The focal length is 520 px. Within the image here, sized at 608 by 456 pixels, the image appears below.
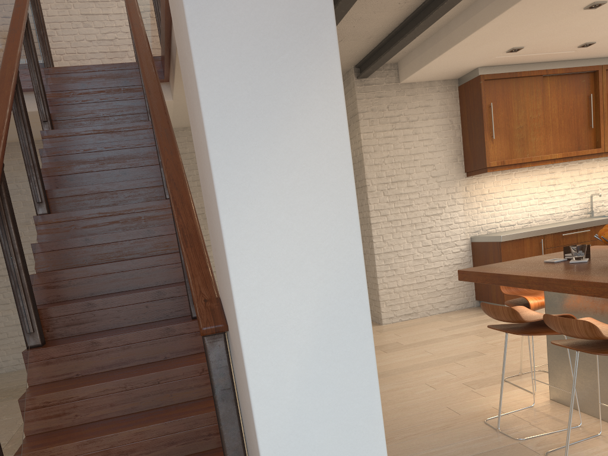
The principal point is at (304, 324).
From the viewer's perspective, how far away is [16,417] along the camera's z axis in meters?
2.30

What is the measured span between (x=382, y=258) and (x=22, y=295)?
4.40 metres

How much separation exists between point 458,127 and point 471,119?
224 millimetres

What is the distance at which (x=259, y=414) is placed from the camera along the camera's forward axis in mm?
1693

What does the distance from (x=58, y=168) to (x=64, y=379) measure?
1993mm

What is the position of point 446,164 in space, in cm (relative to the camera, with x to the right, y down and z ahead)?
(175, -197, 636)

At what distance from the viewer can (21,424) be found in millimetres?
2342

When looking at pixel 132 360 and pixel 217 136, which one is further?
pixel 132 360

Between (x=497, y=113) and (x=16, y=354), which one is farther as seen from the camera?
(x=497, y=113)

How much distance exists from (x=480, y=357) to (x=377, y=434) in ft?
10.0

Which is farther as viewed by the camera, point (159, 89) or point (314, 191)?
point (159, 89)

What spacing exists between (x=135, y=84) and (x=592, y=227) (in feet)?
18.0

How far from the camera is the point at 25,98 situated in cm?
377

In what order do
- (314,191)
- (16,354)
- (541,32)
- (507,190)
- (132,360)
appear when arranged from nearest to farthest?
(314,191), (16,354), (132,360), (541,32), (507,190)

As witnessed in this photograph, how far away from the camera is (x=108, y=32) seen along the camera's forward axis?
6571 millimetres

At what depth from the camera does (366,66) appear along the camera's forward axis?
5.73m

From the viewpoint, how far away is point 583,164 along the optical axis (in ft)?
22.6

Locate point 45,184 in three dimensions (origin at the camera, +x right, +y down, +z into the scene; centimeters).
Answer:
(-198, -107, 397)

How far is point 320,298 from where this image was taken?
1.69 metres

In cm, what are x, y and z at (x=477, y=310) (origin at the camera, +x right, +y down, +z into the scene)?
(220, -18, 655)

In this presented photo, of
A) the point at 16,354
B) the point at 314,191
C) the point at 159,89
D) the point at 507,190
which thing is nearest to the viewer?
the point at 314,191

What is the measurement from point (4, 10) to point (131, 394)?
4647mm

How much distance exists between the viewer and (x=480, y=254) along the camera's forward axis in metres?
6.46
